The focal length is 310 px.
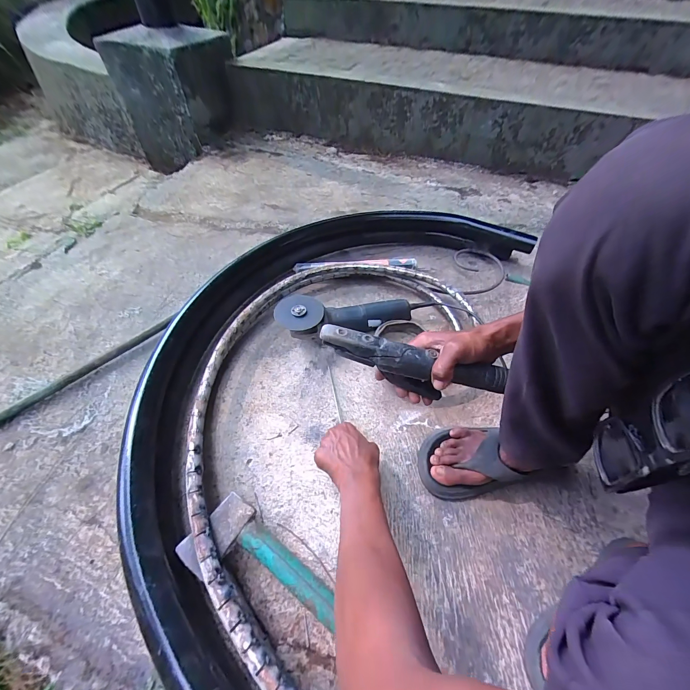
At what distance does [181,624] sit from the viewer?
33.9 cm

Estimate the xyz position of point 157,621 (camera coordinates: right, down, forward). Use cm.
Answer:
(-19.7, 28.9, 32.7)

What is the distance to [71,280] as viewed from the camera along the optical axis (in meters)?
0.815

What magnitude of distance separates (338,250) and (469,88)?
796mm

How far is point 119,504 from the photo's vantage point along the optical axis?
40.1cm

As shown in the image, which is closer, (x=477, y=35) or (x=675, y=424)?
(x=675, y=424)

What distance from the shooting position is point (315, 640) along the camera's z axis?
1.291ft

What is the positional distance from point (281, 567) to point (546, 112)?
1471 mm

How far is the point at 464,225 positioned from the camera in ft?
2.728

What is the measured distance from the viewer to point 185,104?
1.177 meters

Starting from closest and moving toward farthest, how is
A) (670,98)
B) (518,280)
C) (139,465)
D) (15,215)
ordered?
(139,465) → (518,280) → (670,98) → (15,215)

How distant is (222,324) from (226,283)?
0.314 ft

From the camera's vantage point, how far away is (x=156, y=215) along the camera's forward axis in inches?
39.22

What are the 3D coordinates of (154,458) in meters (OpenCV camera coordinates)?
(-0.284, 0.169, 0.467)

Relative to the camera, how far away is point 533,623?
0.406 m

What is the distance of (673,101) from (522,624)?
5.464 feet

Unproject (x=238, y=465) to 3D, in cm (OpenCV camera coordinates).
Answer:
(-17.8, 20.3, 52.5)

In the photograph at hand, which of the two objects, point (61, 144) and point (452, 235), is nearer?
point (452, 235)

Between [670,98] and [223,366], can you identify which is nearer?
[223,366]

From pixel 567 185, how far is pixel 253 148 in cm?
122.3

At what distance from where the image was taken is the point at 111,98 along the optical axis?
165.4cm

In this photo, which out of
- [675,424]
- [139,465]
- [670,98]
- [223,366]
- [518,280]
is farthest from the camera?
[670,98]

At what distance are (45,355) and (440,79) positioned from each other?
1.584 m
